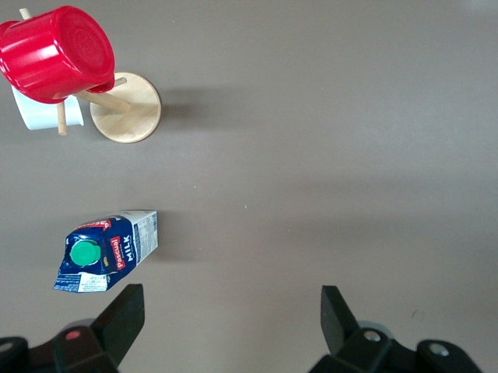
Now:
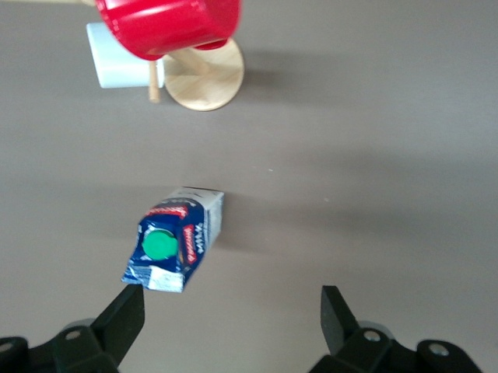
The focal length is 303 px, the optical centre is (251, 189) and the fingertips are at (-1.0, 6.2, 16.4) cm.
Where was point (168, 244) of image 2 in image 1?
[92, 251]
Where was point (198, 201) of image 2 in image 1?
[125, 217]
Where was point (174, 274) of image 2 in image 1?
[99, 276]
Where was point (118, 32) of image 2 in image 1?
[20, 86]
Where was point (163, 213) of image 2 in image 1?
[88, 227]
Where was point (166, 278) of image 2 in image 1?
[93, 280]
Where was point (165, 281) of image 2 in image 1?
[91, 283]
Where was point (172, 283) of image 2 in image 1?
[97, 283]
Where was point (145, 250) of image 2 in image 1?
[72, 259]
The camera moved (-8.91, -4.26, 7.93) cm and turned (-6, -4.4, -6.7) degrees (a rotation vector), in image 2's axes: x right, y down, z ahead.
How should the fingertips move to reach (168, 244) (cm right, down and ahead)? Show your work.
Same point in image 1: (92, 251)
Lens distortion: small
Without the rotation = (92, 251) rotated by (6, 4.4, 6.7) degrees = (118, 200)
Disparity in x = 118 - 168 = -50 px
Pixels from centre = 118 - 251 = -133 px
Depth = (focal length * move right - pixels from centre * move ahead) / disparity = (303 * (-8.91) - (-133) * 7.93) / (-50) = (-2699.73 - (-1054.69)) / (-50) = -1645.04 / (-50) = 32.9 cm
Right of the camera = (x - centre x) * depth / focal length = (168 - 251) * 32.9 / 303 = -9.0 cm
Down from the camera = (y - centre y) * depth / focal length = (244 - 189) * 32.9 / 303 = 6.0 cm
From the fingertips = (right, down, depth) - fingertips = (-9.0, 6.0, 32.9) - (-1.0, 6.2, 16.4) = (-8.0, -0.2, 16.5) cm
Would closing now pinch that exact spot? no
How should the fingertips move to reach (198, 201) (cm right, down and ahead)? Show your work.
Same point in image 1: (125, 217)
Lens distortion: small
Without the rotation = (125, 217) rotated by (6, 4.4, 6.7) degrees = (151, 172)
Disparity in x = 151 - 198 = -47 px
Pixels from centre = 151 - 251 = -100 px
Depth = (focal length * move right - pixels from centre * move ahead) / disparity = (303 * (-8.91) - (-100) * 7.93) / (-47) = (-2699.73 - (-793)) / (-47) = -1906.73 / (-47) = 40.6 cm
Right of the camera = (x - centre x) * depth / focal length = (198 - 251) * 40.6 / 303 = -7.1 cm
Down from the camera = (y - centre y) * depth / focal length = (201 - 189) * 40.6 / 303 = 1.6 cm
From the fingertips = (right, down, depth) - fingertips = (-7.1, 1.6, 40.6) - (-1.0, 6.2, 16.4) = (-6.1, -4.6, 24.2) cm
Would closing now pinch that exact spot? no
